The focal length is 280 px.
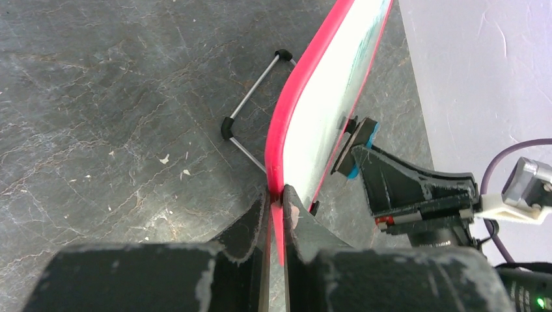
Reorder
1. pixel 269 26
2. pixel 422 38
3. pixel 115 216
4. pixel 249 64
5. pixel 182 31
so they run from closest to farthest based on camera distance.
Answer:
1. pixel 115 216
2. pixel 182 31
3. pixel 249 64
4. pixel 269 26
5. pixel 422 38

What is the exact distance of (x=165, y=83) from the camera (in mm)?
279

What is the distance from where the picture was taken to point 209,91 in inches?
12.19

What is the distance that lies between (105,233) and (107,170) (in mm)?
53

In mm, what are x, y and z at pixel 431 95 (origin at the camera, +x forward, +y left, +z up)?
(668, -360, 146)

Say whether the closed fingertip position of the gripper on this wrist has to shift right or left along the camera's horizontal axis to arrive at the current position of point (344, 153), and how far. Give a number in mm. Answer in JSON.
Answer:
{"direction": "right", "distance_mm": 75}

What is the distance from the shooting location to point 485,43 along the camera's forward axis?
57.0 centimetres

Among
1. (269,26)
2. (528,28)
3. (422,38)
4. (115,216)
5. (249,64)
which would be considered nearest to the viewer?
(115,216)

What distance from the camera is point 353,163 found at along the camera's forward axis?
0.321m

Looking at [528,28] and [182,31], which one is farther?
[528,28]

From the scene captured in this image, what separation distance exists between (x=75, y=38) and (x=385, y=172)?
313 millimetres

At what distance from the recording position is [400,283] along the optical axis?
1.22 inches

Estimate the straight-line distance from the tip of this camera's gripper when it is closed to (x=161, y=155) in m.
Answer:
0.169

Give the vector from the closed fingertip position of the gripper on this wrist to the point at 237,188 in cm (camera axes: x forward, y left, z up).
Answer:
(17.6, 4.7, -1.8)

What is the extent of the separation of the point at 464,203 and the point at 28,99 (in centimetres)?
37.0

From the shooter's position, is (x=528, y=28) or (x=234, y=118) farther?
(x=528, y=28)

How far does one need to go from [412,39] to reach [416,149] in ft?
0.844

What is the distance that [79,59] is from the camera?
0.234 metres

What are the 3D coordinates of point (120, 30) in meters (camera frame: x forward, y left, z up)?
(0.255, 0.147, 0.116)

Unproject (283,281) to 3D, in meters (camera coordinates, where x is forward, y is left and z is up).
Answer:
(0.359, -0.004, -0.159)

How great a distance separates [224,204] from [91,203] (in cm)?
12.5

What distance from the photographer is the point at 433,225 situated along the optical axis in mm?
267

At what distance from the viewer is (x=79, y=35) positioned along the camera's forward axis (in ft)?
0.770

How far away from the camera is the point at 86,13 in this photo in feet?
0.784

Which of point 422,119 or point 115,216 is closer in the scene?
point 115,216

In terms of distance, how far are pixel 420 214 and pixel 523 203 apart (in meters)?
0.081

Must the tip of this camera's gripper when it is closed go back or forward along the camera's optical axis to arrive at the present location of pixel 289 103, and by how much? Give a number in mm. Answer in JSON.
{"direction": "back", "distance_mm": 22}
